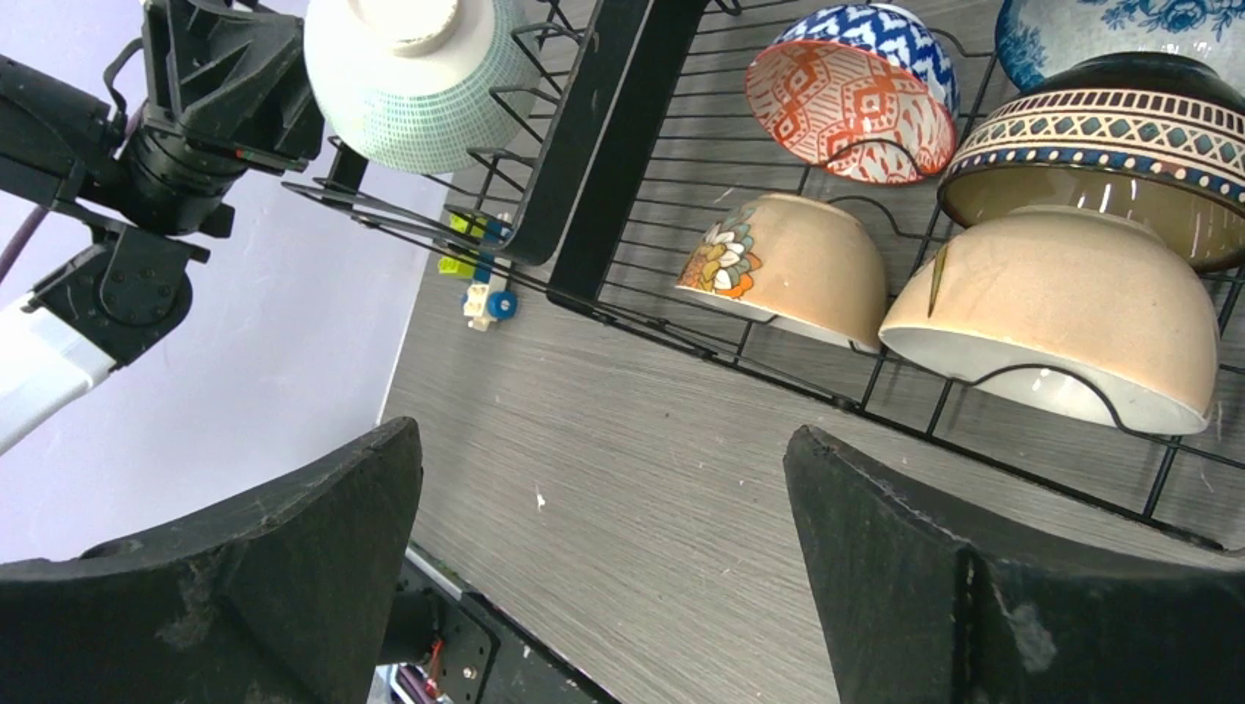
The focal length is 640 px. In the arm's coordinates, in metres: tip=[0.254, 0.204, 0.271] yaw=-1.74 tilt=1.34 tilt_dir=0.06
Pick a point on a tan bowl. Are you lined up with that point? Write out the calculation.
Tan bowl: pixel (784, 264)
Where the gripper would land if it went straight down: (946, 528)
Gap right in the picture ≈ -0.016 m
Gap up in the picture ≈ 0.112 m
Picture right, in the arm's axes = (cos(yaw), sin(yaw)) = (cos(-1.74), sin(-1.74)) = (-0.168, -0.986)
Picture up, in the arm's axes = (-sin(yaw), cos(yaw)) = (0.986, -0.168)
Move = gap right × picture right + gap up × picture up = -0.016 × (-0.168, -0.986) + 0.112 × (0.986, -0.168) = (0.113, -0.003) m
New position = tip + move = (0.254, 0.204) + (0.113, -0.003) = (0.367, 0.201) m
Length of the move = √(0.113² + (-0.003)²) = 0.113 m
Lined up (within 0.02 m)? 0.113 ≥ 0.02, so no
